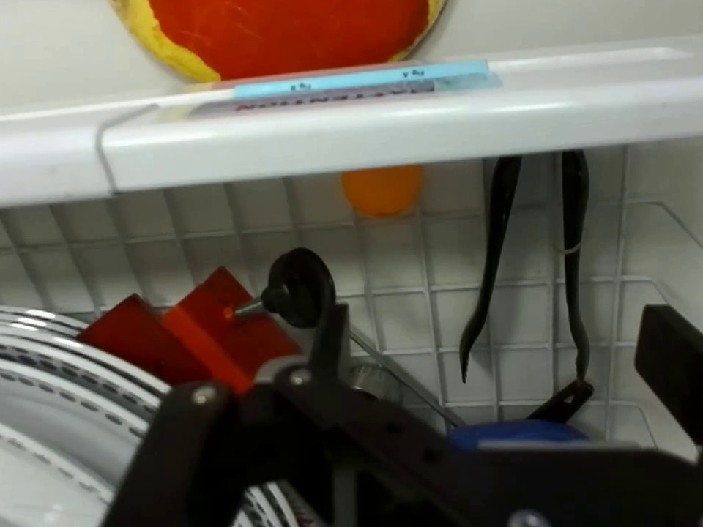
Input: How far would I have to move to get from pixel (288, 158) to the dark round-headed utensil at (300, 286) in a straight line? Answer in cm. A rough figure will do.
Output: 11 centimetres
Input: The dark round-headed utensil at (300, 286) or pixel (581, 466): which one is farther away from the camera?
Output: the dark round-headed utensil at (300, 286)
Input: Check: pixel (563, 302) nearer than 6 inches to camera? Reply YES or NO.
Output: NO
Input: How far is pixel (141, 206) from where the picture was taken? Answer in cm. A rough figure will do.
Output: 32 centimetres
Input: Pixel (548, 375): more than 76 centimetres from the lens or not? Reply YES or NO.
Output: NO
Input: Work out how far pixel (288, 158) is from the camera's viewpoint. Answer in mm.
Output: 147 millimetres
